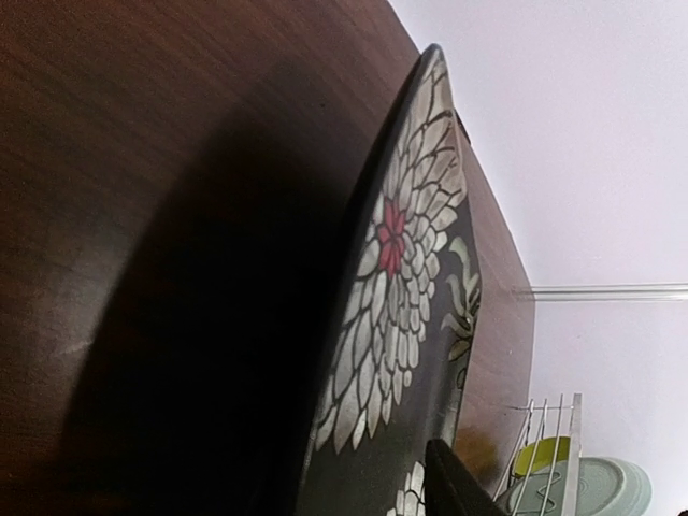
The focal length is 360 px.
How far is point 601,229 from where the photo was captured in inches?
18.73

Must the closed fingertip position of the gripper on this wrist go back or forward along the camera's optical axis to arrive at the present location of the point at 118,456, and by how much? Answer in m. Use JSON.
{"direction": "back", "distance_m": 0.028}

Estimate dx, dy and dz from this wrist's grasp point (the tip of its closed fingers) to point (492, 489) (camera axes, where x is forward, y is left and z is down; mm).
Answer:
(339, -202, 267)

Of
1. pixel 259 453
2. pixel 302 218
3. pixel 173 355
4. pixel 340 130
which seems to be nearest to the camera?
pixel 173 355

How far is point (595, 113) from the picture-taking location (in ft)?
0.887

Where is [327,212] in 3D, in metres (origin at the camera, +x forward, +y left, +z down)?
(0.135, 0.010, -0.021)

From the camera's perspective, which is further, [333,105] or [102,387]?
[333,105]

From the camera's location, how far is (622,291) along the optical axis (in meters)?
0.686

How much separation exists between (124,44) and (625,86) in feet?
1.165

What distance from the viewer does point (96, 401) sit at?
0.205ft

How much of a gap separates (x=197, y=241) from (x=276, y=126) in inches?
1.94

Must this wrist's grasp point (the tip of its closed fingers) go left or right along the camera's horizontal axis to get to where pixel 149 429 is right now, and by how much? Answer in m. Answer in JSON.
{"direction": "left", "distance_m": 0.051}

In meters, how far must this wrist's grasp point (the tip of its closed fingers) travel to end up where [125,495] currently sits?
0.063

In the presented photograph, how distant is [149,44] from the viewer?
0.237 ft

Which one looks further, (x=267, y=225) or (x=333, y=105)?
(x=333, y=105)

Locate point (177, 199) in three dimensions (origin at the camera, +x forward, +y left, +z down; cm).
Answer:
(8.3, 4.4, -1.8)

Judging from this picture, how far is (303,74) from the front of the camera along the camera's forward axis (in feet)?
0.406

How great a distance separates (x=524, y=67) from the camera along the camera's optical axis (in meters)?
0.247

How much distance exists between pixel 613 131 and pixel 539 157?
9.2 cm

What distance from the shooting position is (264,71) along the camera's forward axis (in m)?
0.108

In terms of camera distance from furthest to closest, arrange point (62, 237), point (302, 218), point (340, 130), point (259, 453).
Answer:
point (340, 130)
point (302, 218)
point (259, 453)
point (62, 237)

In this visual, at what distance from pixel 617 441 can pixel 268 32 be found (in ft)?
3.052

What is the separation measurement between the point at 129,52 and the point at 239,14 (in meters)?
0.045

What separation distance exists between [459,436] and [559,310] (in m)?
0.661

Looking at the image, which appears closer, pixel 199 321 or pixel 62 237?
pixel 62 237

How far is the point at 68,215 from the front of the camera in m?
0.060

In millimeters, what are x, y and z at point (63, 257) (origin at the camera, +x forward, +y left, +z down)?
(59, 60, -2)
